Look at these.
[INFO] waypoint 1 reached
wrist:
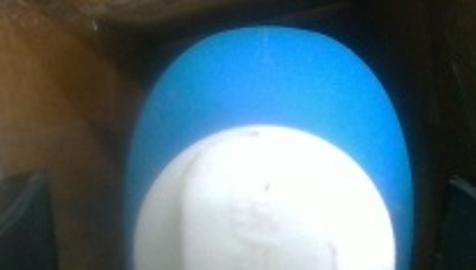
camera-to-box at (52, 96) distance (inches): 4.7
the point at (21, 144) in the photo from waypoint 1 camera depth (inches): 4.1
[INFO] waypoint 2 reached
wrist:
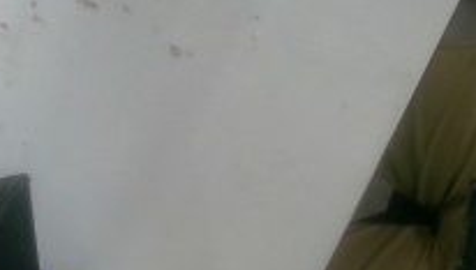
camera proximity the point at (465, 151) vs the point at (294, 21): point at (294, 21)
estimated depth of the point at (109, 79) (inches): 13.7
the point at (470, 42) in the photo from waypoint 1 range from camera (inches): 4.3
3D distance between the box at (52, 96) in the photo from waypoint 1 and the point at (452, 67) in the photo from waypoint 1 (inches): 3.7
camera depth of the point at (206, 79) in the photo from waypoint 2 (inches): 13.9
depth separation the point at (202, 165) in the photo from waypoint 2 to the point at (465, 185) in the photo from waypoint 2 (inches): 6.3
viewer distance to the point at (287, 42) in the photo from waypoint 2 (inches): 14.0
